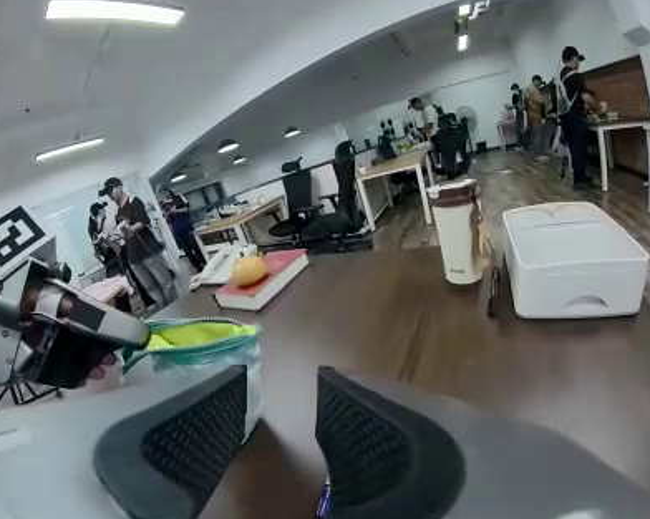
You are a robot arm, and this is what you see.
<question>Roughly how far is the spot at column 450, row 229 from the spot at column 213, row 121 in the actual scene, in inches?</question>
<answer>Around 157.0 in</answer>
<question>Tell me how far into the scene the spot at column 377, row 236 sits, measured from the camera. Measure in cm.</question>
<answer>Around 305.4 cm</answer>
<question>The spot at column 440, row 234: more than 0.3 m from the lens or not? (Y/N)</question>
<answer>Y</answer>
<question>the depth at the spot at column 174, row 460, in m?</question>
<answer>Around 0.056 m</answer>
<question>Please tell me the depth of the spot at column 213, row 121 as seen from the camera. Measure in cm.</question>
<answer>Around 325.6 cm</answer>
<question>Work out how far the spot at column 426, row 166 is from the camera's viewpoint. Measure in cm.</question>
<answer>Around 355.0 cm</answer>
